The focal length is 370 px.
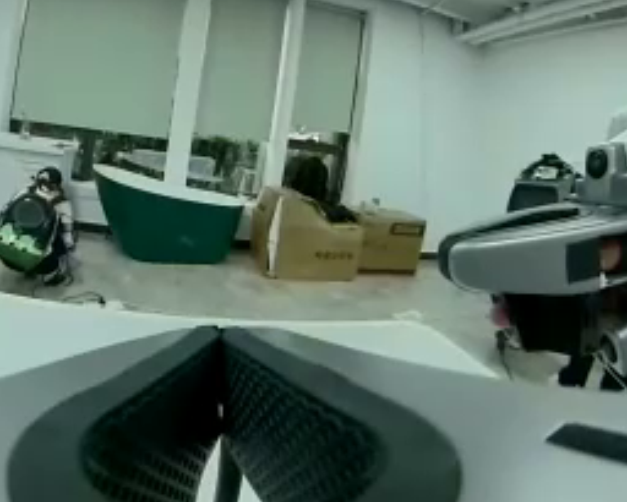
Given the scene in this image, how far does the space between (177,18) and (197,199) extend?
1.741m

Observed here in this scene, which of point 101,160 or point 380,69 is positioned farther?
point 380,69

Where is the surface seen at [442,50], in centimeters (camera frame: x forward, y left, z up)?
(374.1, -152.0, 211.3)

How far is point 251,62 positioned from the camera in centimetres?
315.4

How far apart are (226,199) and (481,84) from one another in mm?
3284

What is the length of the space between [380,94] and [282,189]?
150.2 centimetres

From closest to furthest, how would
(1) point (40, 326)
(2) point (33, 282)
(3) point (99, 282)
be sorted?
1. (1) point (40, 326)
2. (2) point (33, 282)
3. (3) point (99, 282)

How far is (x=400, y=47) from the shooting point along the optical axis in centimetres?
355.1

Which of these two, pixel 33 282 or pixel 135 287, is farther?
pixel 135 287

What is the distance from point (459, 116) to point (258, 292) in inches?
119.97

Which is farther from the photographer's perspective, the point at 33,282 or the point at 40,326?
the point at 33,282

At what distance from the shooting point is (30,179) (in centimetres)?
219.5

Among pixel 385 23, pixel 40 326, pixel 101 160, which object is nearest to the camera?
pixel 40 326

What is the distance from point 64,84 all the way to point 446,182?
4.105m

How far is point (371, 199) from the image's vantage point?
391.2cm

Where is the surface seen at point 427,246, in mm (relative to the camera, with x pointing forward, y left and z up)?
(4350, -1288, 31)

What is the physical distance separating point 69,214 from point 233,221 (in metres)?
1.272

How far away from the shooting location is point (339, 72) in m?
3.530

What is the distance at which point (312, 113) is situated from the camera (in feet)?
11.710

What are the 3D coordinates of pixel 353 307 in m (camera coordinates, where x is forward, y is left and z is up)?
(2.780, -0.290, -0.403)

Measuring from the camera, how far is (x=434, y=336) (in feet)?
3.942

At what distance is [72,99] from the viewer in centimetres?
260.9

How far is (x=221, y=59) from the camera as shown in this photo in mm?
3036
